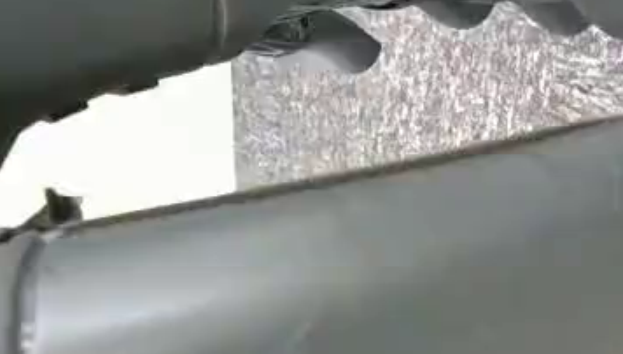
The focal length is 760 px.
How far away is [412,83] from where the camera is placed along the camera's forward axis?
0.91 m

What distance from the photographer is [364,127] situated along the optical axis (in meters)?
1.00

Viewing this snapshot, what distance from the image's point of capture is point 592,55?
0.69m

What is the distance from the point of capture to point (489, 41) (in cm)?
79.2

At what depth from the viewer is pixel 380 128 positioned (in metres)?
0.98

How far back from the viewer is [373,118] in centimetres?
98.2

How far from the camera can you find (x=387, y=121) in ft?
3.15

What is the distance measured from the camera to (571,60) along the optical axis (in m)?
0.71

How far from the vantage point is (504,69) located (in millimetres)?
783
